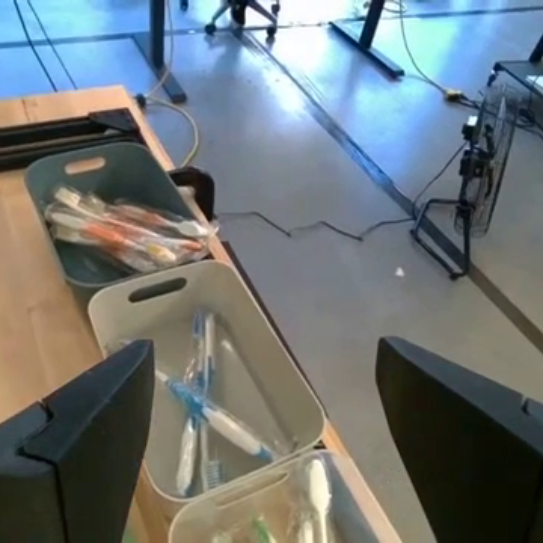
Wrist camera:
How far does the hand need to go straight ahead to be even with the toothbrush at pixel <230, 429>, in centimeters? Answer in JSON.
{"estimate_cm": 22.6}

